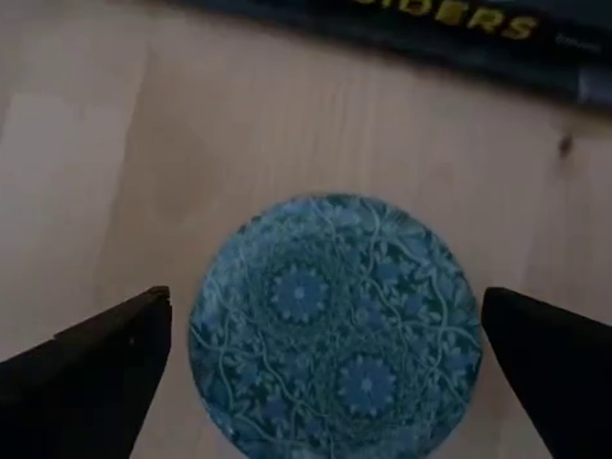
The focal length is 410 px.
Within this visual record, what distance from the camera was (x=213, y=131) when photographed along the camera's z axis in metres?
0.136

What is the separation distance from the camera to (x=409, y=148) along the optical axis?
136 mm

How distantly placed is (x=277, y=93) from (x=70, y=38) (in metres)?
0.074

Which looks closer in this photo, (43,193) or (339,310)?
(339,310)

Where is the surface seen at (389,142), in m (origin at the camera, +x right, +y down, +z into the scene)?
(0.027, -0.028, 0.136)

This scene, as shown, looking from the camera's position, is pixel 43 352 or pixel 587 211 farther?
pixel 587 211

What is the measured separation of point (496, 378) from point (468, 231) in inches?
1.87

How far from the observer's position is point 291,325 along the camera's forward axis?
3.65 inches

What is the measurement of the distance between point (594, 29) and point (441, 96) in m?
0.043

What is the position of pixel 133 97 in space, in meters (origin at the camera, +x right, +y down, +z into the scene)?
(-0.058, -0.045, 0.137)

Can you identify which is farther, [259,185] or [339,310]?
[259,185]

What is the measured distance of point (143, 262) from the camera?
0.134 metres

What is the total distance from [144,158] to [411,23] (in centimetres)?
9.7

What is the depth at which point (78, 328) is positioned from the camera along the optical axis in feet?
0.252

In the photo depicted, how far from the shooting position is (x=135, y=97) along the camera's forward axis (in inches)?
5.39

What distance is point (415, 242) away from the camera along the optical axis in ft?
0.311

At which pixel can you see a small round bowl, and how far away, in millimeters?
(333, 324), 93 millimeters

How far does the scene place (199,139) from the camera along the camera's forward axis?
0.136 meters
